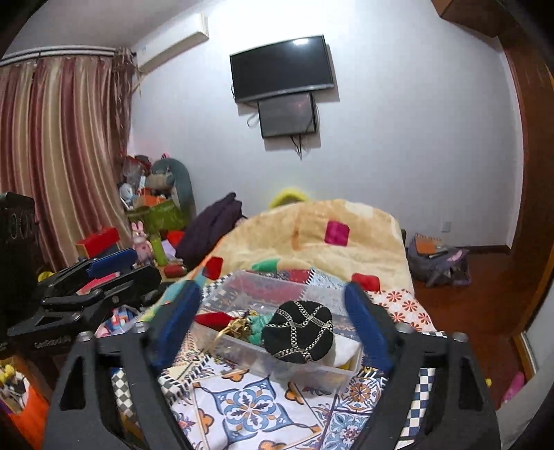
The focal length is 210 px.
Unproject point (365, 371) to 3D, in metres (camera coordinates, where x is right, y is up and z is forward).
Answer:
(0.142, -0.214, 0.247)

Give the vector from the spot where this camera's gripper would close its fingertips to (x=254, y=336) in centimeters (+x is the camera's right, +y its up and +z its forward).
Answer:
(-2.3, -10.9, 13.7)

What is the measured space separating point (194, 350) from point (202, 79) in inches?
75.14

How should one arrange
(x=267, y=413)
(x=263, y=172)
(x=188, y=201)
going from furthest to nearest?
(x=188, y=201) → (x=263, y=172) → (x=267, y=413)

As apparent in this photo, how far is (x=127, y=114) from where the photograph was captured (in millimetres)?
1660

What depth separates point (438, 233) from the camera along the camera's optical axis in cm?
131.8

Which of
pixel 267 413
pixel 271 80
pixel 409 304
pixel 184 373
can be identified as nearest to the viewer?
pixel 267 413

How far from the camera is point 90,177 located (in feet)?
4.373

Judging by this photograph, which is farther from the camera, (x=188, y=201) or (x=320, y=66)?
(x=188, y=201)

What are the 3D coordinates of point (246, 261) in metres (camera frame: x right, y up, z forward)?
(-0.086, -0.110, 0.742)

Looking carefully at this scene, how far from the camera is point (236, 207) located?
107.9cm

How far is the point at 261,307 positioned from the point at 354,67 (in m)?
1.556

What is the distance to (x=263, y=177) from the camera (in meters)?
1.622

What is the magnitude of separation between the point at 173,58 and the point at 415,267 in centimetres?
266.8

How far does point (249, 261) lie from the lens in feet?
2.419

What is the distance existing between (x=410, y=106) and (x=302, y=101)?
773 millimetres

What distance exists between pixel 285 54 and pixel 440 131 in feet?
4.013

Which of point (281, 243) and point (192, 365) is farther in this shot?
point (281, 243)

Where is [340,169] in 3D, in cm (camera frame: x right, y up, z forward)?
(49.4, 42.2, 141.5)

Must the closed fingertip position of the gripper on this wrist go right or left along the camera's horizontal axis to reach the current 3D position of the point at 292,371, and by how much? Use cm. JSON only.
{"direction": "right", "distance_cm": 2.7}

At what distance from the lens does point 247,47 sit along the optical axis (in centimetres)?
121.9

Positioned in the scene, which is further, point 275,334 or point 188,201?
point 188,201

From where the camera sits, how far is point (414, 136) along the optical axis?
3.716 feet

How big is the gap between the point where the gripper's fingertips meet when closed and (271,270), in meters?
0.508

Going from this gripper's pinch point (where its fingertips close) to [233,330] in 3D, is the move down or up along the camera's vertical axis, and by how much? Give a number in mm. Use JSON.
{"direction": "down", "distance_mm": 102}

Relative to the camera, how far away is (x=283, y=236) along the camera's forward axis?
783mm

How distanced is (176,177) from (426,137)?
201.2 centimetres
